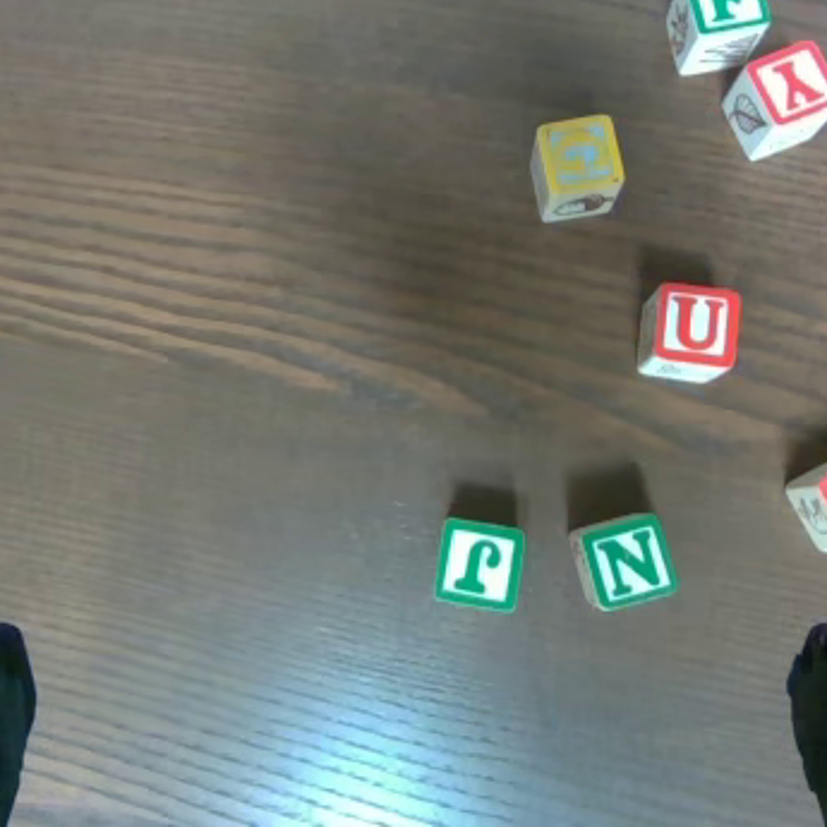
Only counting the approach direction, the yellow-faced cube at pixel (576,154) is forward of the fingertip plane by 9.9 in.
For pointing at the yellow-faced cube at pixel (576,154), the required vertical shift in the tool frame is up.
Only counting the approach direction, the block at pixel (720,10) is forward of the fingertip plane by 11.2 in.
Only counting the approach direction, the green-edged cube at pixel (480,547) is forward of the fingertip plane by 6.4 in.
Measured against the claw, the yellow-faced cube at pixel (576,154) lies right.
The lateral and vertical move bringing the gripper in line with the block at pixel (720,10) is 5.1 in right and 3.0 in up.
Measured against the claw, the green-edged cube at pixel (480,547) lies right.
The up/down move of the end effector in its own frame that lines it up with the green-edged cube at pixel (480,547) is 4.1 in down.
